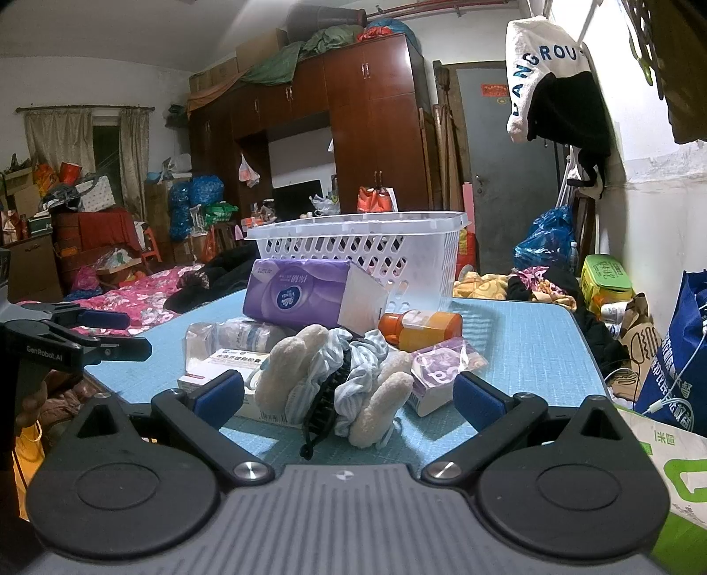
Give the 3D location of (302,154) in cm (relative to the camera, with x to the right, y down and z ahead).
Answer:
(-52.1, -152.9, 330.9)

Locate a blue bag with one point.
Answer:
(676, 354)

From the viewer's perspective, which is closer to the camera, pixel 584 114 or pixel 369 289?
pixel 369 289

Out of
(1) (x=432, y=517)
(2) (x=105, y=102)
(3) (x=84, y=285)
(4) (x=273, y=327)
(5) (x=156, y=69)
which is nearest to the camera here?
(1) (x=432, y=517)

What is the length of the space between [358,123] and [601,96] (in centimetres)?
198.2

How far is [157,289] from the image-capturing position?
1823 mm

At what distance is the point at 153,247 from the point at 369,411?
3.817 m

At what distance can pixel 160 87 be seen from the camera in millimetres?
3076

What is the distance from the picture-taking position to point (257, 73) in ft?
8.712

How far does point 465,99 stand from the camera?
7.587 ft

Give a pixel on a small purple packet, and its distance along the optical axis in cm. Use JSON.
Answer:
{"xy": [437, 374], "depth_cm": 23.1}

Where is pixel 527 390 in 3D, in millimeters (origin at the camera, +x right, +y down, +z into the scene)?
(149, 79, 242)

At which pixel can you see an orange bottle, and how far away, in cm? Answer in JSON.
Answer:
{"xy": [420, 330], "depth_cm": 30.2}

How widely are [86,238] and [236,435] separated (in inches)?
126.52

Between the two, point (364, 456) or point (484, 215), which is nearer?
point (364, 456)

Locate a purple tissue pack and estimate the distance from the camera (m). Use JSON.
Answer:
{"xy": [300, 296], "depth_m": 0.306}

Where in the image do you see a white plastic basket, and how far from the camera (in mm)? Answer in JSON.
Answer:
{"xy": [397, 261], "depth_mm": 357}

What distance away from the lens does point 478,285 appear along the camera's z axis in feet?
4.095

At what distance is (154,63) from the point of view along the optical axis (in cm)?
285.4

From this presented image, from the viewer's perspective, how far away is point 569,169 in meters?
1.315

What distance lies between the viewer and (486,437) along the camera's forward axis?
67 mm

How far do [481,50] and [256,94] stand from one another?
2242 mm

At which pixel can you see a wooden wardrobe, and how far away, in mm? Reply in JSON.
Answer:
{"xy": [366, 132], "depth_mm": 2490}
